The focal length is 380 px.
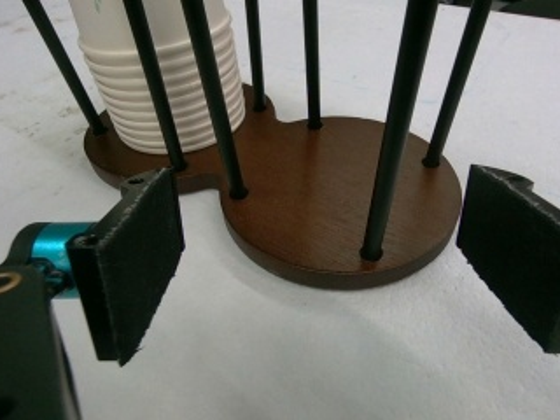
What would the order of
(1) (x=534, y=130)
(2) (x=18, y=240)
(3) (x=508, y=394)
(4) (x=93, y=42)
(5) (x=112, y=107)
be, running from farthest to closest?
(1) (x=534, y=130) > (5) (x=112, y=107) > (4) (x=93, y=42) > (3) (x=508, y=394) > (2) (x=18, y=240)

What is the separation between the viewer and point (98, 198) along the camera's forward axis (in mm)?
190

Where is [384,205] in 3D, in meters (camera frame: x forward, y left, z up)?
(0.118, -0.033, 0.001)

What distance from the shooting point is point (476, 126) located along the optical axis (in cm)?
21.7

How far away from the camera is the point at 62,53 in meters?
0.184

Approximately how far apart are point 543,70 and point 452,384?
250 mm

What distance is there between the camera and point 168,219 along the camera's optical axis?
0.103 m

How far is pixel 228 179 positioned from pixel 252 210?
0.055 ft

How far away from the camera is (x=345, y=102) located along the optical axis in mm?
244

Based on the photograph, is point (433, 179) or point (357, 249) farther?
point (433, 179)

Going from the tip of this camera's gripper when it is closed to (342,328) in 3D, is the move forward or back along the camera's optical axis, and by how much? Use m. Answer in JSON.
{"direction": "forward", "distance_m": 0.019}

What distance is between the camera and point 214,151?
7.63 inches

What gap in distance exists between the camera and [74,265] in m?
0.070

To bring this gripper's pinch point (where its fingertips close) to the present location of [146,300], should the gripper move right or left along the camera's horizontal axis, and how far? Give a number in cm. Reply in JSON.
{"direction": "left", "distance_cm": 4.2}

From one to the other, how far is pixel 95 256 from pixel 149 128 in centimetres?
12.8

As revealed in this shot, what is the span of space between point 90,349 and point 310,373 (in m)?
0.076

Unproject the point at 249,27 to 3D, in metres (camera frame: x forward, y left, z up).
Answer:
(0.188, 0.015, 0.091)

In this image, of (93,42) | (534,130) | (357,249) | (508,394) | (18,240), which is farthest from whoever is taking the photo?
(534,130)

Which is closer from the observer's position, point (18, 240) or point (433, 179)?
point (18, 240)

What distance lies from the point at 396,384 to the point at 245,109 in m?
0.164

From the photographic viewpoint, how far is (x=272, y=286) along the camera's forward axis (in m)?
0.145

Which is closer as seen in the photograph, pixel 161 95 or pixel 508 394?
pixel 508 394

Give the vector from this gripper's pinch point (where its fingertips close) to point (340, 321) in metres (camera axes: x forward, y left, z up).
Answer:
(0.021, -0.010, -0.031)

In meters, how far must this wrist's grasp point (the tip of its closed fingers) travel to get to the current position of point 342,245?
0.033

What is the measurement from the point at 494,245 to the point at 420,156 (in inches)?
3.68

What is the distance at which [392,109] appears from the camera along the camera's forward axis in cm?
9.6

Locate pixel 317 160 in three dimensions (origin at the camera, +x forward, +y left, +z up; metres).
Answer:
(0.183, -0.018, 0.024)
